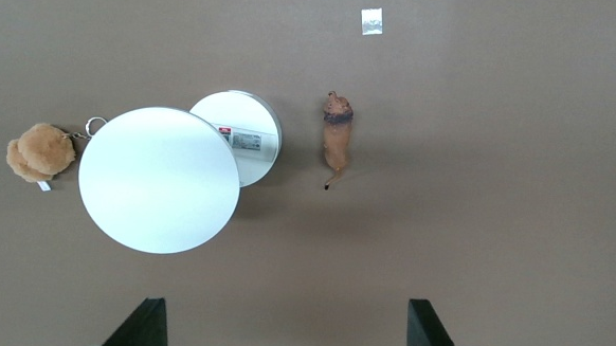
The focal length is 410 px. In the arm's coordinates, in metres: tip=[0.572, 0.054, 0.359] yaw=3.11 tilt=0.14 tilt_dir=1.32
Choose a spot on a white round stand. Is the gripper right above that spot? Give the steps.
White round stand: pixel (159, 170)
Where the gripper would land: (315, 138)
Gap right in the picture ≈ -0.111 m
Gap up in the picture ≈ 0.019 m, after correcting for the viewing angle (in raw pixels, the point is below the landing spot)
Picture right, in the arm's axes = (cos(yaw), sin(yaw)) = (cos(3.11), sin(3.11)) = (-1.000, 0.032)
Picture up, in the arm's axes = (-sin(yaw), cos(yaw)) = (-0.032, -1.000)
Move = gap right × picture right + gap up × picture up = -0.111 × (-1.000, 0.032) + 0.019 × (-0.032, -1.000) = (0.110, -0.023) m
Goal = tip + move = (0.572, 0.054) + (0.110, -0.023) = (0.682, 0.031) m
Length of the move = √(0.110² + (-0.023)²) = 0.112 m
Lined up (within 0.02 m)? 0.112 ≥ 0.02, so no
